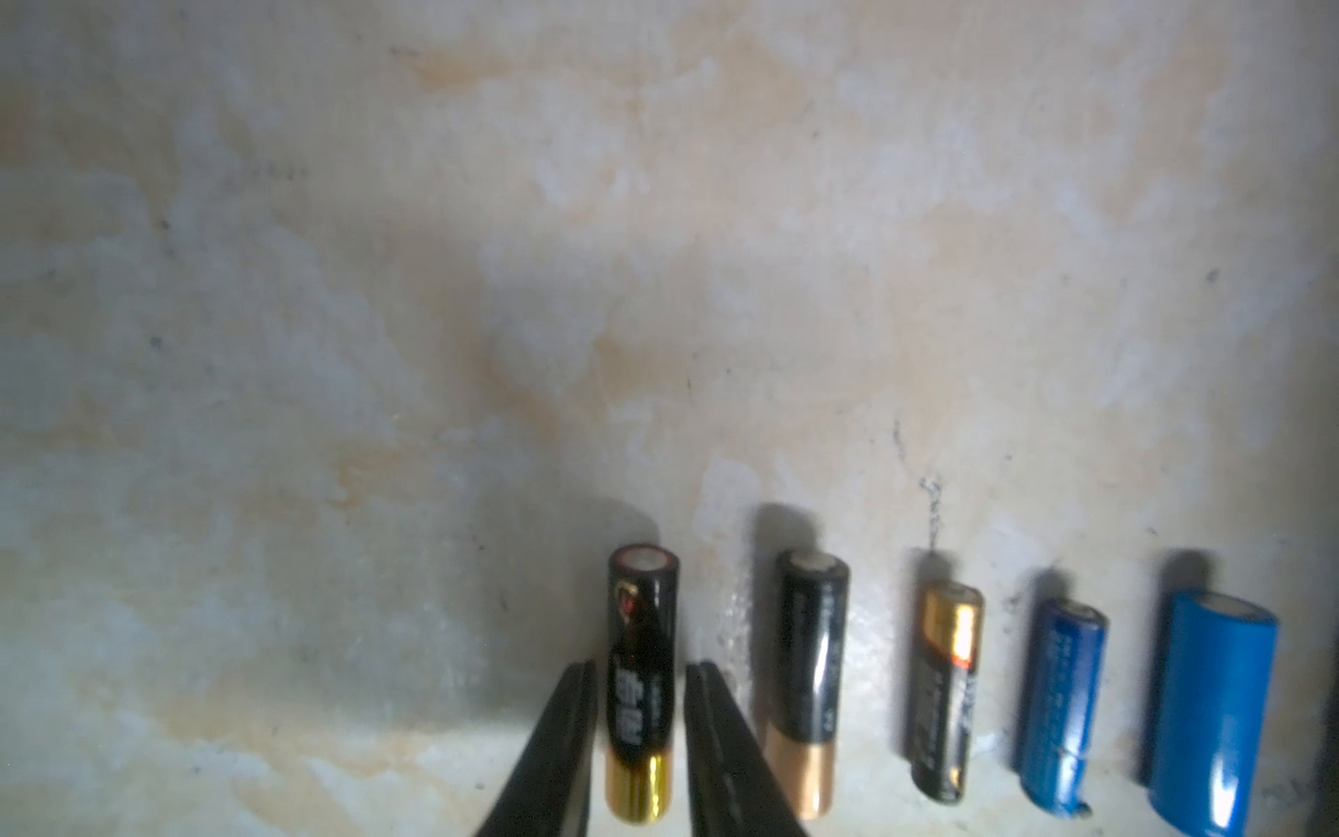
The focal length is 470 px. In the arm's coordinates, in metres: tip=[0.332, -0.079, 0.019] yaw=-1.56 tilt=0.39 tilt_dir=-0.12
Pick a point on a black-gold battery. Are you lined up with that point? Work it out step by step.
Black-gold battery: pixel (644, 602)
Spot straight below the gripper: (655, 684)
Gap right in the image: about -0.003 m
Gap up in the image: about 0.020 m
Image right, in the arm's axes = (cos(yaw), sin(yaw)) = (cos(-1.56), sin(-1.56)) = (0.011, -1.000)
Image up, in the arm's axes = (-sin(yaw), cos(yaw)) = (1.000, 0.011)
Move = gap right * image right + gap up * image up = -0.003 * (0.011, -1.000) + 0.020 * (1.000, 0.011) = (0.020, 0.003) m
New position = tip + move = (0.332, -0.079) + (0.020, 0.003) = (0.352, -0.076) m
Length of the move = sqrt(0.020^2 + 0.003^2) = 0.02022 m
Lined up (within 0.02 m)? 0.02022 >= 0.02, so no
